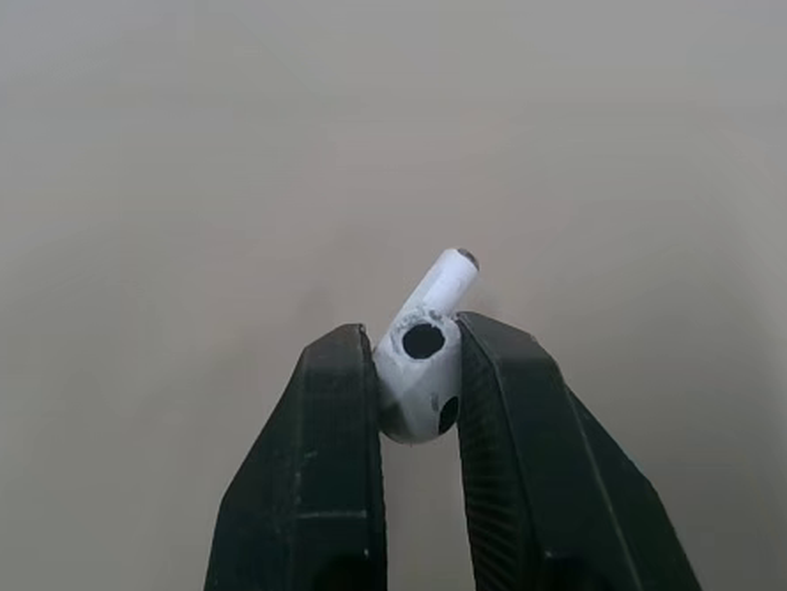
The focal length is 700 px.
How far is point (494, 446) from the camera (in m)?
0.07
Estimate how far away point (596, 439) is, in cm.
6.7
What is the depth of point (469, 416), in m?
0.08
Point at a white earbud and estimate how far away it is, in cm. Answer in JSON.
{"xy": [418, 367], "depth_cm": 9.1}
